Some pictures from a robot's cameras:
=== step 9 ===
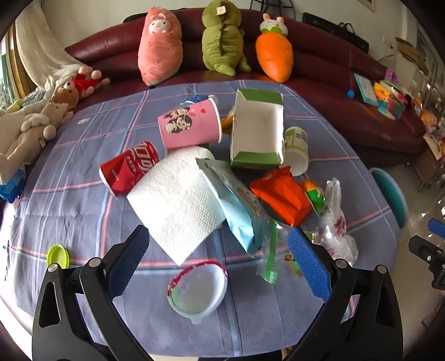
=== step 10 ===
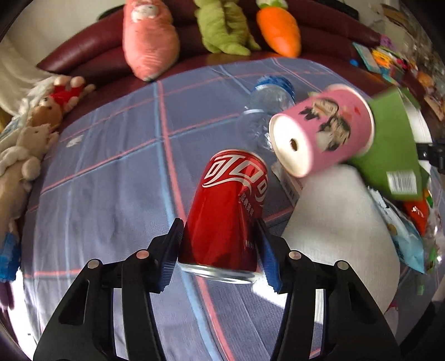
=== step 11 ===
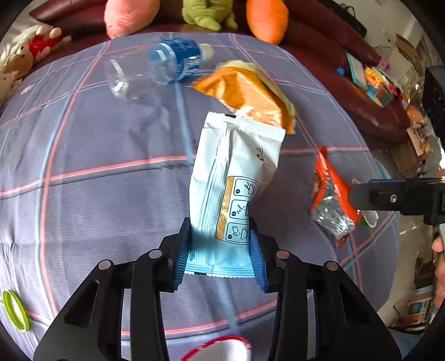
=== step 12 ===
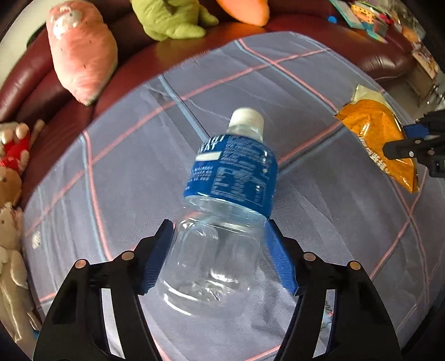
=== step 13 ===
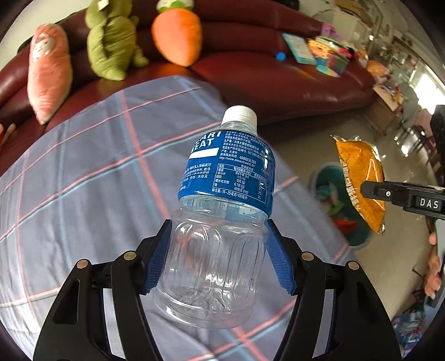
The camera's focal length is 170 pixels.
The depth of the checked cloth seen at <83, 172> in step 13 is 0.232 m.
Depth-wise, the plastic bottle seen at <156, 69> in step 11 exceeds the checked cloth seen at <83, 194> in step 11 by 0.039 m.
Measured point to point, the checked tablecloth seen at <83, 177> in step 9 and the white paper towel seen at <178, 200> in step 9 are 0.242 m apart.
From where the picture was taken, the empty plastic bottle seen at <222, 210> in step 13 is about 0.086 m away.
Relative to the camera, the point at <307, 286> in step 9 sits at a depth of 0.167 m.
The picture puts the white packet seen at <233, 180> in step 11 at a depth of 0.114 m.
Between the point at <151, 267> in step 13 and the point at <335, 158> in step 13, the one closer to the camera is the point at <151, 267> in step 13.
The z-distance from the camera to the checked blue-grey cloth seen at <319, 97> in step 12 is 0.185 m.
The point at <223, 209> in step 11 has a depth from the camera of 0.107 m.
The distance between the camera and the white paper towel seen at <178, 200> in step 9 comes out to 0.204 m.
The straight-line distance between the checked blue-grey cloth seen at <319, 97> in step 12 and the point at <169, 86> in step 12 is 0.223 m.
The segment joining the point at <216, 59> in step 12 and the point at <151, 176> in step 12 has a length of 0.226 m.
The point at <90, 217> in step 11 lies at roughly 0.116 m from the camera.
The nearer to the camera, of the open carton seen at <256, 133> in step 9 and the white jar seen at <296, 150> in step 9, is the open carton.
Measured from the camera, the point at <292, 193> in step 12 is 0.148 m away.
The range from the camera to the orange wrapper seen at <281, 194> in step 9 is 0.209 m.
